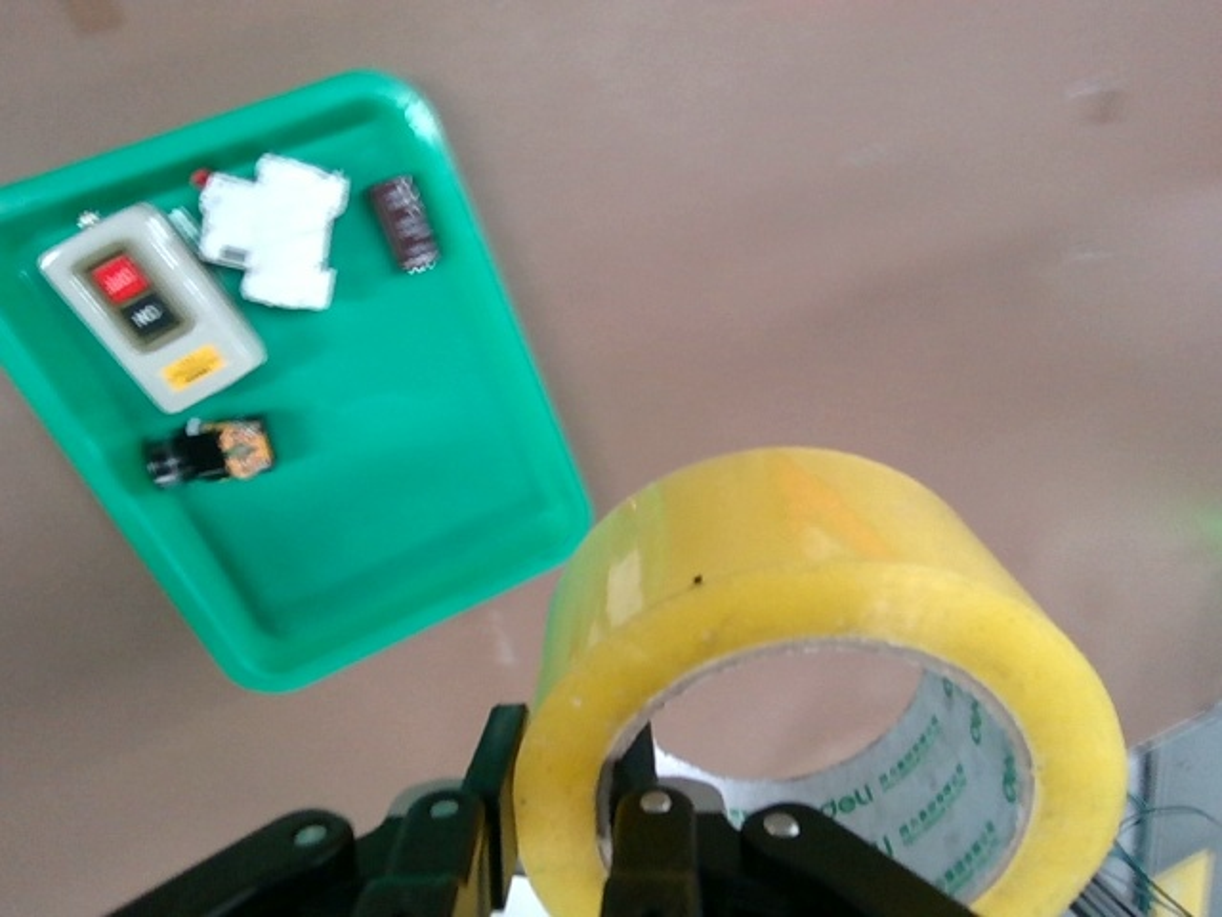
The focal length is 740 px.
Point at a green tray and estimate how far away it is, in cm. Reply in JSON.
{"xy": [422, 491], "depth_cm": 51.0}
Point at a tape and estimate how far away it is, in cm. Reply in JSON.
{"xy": [749, 554], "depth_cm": 11.9}
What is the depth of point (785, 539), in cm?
12.1
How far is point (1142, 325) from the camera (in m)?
0.672
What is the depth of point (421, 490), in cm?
50.9
